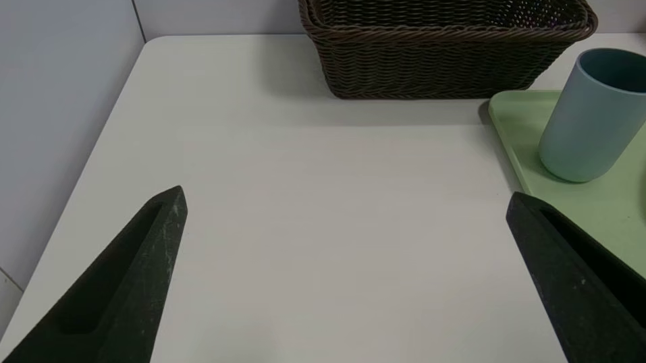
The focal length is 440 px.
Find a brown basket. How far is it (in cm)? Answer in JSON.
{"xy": [435, 33], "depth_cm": 40.9}
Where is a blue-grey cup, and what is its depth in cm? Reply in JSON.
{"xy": [602, 108], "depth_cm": 34.8}
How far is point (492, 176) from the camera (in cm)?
42.4
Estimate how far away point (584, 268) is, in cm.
9.2
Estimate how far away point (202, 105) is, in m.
0.508
